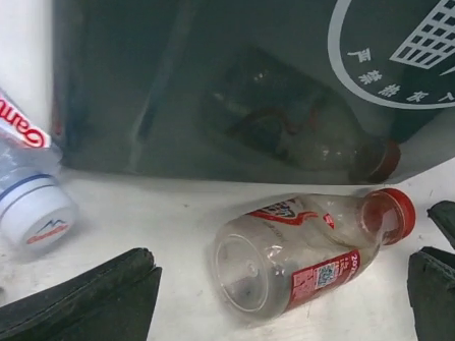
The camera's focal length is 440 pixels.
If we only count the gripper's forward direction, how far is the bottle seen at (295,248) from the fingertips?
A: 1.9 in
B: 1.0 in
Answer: A
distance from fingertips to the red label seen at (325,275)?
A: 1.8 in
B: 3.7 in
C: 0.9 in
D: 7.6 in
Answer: B
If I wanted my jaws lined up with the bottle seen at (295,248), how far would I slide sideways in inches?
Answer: right: 0.2 in
